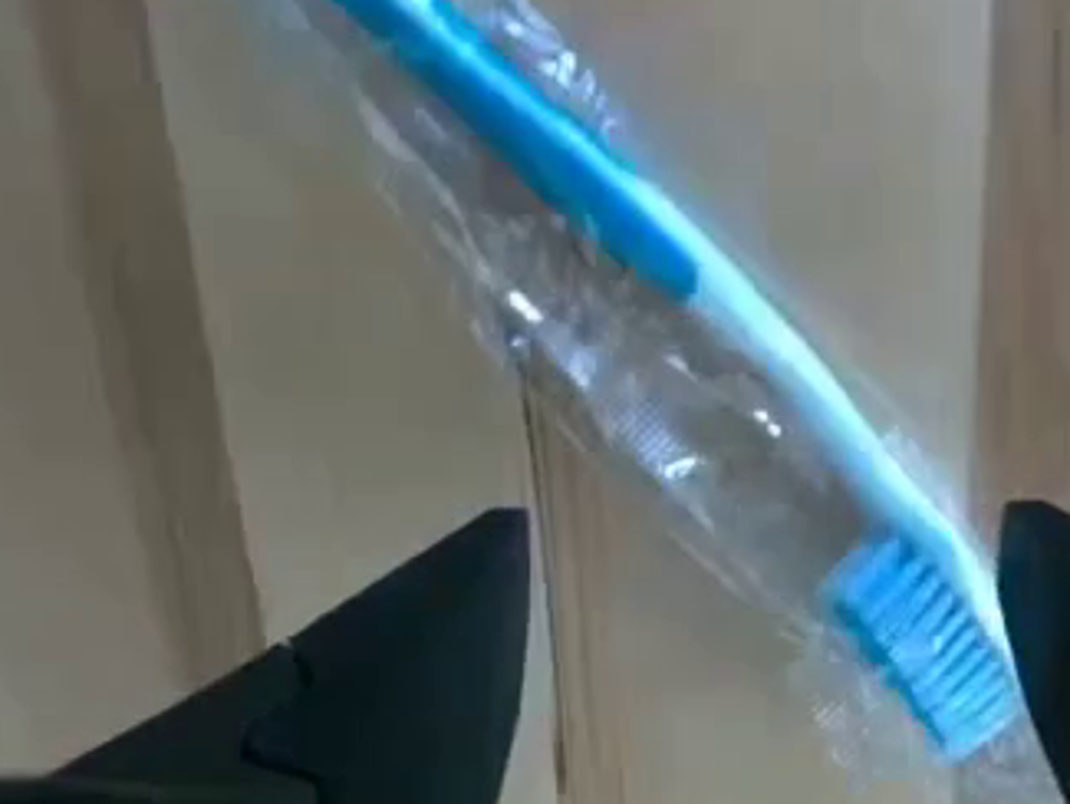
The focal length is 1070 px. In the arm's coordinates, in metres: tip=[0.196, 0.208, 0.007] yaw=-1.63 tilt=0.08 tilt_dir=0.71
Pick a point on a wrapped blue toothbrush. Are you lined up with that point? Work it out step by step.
Wrapped blue toothbrush: at (594, 229)
Where the gripper would land: (784, 518)
Offset right in the image ≈ -0.020 m
Offset up in the image ≈ 0.031 m
Image right, in the arm's axes = (cos(yaw), sin(yaw)) = (cos(-1.63), sin(-1.63)) = (-0.059, -0.998)
Image up, in the arm's axes = (-sin(yaw), cos(yaw)) = (0.998, -0.059)
Move = offset right * image right + offset up * image up = -0.020 * (-0.059, -0.998) + 0.031 * (0.998, -0.059) = (0.032, 0.018) m
Target = tip + move = (0.196, 0.208) + (0.032, 0.018) = (0.228, 0.226) m
Distance to move = sqrt(0.032^2 + 0.018^2) = 0.037 m
Lined up (within 0.02 m)? 0.037 >= 0.02, so no
